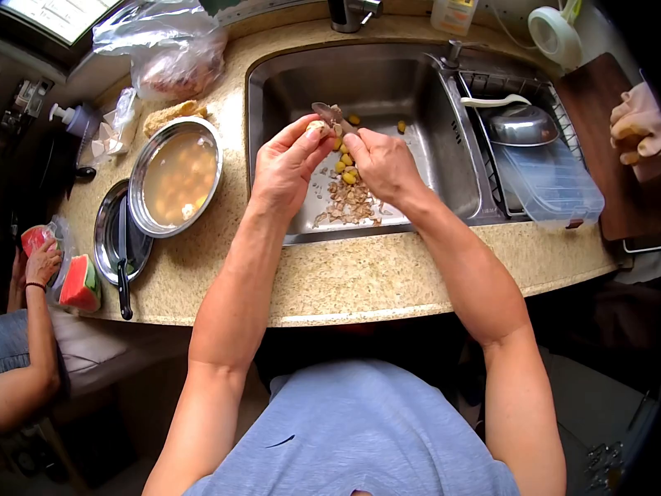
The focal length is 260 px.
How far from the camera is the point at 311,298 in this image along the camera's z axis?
34.4 centimetres

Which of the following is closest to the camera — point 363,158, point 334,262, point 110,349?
point 363,158

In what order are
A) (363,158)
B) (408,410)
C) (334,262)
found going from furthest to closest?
1. (334,262)
2. (363,158)
3. (408,410)

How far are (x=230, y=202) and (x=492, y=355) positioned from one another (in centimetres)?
42.6

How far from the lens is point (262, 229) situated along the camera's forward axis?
0.29m

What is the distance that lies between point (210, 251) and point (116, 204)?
0.29 meters

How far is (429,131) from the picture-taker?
52.2cm

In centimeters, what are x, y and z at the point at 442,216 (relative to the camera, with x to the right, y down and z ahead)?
(13.2, -3.7, 27.9)

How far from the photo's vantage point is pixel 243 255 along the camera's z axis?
0.29 metres

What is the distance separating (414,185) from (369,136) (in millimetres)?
85

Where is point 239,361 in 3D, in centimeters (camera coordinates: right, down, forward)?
(-11.5, 14.7, 29.2)

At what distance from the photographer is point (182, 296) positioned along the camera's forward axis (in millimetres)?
363

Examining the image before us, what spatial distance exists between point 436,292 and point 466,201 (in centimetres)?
20.1

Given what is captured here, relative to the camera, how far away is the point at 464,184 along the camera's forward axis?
41.7 centimetres

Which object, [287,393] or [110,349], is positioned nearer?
[287,393]

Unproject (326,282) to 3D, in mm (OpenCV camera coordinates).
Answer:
(-5, 47, 344)

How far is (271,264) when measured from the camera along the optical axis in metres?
0.32

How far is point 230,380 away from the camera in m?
0.27

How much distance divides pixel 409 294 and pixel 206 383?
0.28m

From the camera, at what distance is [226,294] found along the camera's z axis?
0.28 m

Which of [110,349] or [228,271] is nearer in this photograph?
[228,271]

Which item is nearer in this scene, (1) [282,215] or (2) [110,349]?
(1) [282,215]

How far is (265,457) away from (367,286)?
245mm
